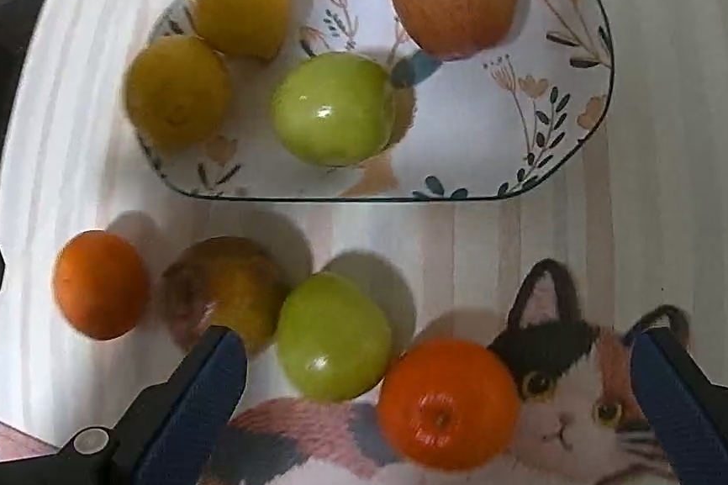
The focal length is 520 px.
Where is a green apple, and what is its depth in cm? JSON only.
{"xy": [334, 340], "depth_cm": 21.5}
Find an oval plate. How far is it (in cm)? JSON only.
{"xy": [493, 121], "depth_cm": 26.8}
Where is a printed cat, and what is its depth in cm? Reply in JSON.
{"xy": [311, 477], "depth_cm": 24.6}
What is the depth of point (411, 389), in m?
0.209
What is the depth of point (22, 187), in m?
0.314
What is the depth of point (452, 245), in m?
0.265
